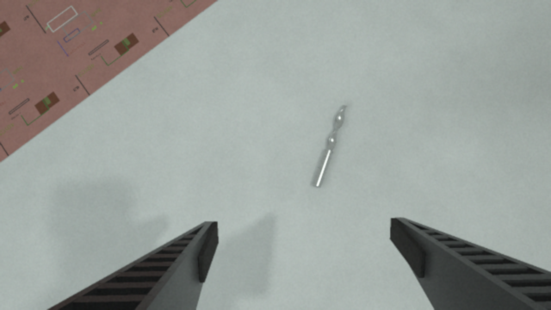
> How far does the camera sit from point x=201, y=97? Tell me briefly.
Point x=201, y=97 sits about 30.1 centimeters away.
> Does point x=502, y=153 fall at a range of less than 12 centimeters from the camera?
no
> Range to point x=254, y=91? Tell me briefly.
29.9 centimeters from the camera.
> In this picture, how far from the camera is point x=132, y=12? Tell me briefly.
I'd say 112.6 centimeters.
> Point x=374, y=118 — depth? Tell me briefly.
I'd estimate 29.0 centimeters.
